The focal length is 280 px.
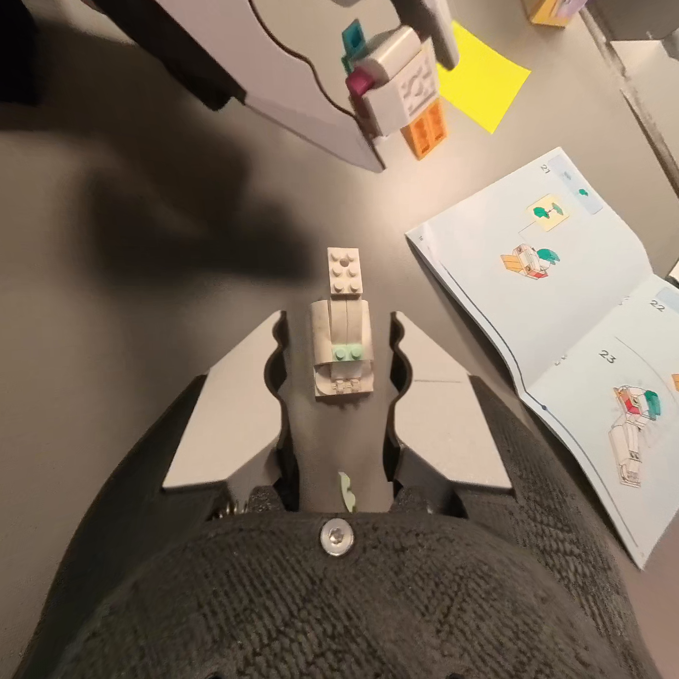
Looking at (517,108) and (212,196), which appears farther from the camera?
(517,108)

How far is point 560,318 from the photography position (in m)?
0.19

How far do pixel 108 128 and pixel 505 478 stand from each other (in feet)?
0.78

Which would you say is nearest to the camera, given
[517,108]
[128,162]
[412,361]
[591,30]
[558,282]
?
[412,361]

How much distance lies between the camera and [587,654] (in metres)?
0.04

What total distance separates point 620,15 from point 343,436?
0.51 metres

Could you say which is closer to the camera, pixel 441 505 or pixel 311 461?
pixel 441 505

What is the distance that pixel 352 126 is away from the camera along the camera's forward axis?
0.385 feet

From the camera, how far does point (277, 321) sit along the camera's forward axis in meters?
0.12

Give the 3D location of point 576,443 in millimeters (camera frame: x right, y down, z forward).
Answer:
(141, 62, 169)

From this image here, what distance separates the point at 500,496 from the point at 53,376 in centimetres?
17.6

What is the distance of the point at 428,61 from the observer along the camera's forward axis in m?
0.11

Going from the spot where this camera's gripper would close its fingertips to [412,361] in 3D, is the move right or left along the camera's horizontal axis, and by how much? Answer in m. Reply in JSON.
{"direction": "right", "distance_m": 0.026}

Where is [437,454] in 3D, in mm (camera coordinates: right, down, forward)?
(24, 28, 68)

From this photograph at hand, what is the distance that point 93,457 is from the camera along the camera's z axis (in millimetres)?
125

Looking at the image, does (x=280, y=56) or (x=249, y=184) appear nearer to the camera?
(x=280, y=56)

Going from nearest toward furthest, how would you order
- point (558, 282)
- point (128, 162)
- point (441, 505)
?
1. point (441, 505)
2. point (128, 162)
3. point (558, 282)

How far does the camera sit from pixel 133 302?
0.14m

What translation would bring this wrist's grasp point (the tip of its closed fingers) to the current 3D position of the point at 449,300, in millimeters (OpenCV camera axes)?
(71, -11, 29)

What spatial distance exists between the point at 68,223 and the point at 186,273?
0.06 metres

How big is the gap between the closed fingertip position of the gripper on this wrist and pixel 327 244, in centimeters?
4.8

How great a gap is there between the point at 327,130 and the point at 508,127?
19.3cm

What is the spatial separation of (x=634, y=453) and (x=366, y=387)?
17.8 cm

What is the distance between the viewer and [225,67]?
101mm

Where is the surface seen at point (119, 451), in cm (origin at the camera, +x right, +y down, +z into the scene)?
(-9.9, 5.0, 12.7)

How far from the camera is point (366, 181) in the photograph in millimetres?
186

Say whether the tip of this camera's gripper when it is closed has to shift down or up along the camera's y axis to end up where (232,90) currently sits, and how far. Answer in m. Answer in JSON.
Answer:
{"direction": "up", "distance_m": 0.078}
